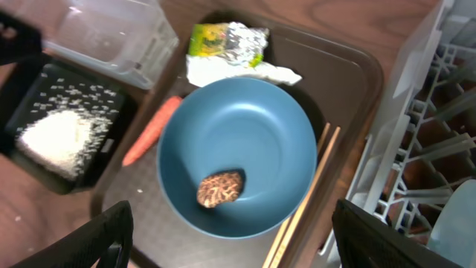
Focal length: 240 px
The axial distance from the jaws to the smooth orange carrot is 0.255 m.
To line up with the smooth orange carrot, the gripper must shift left.
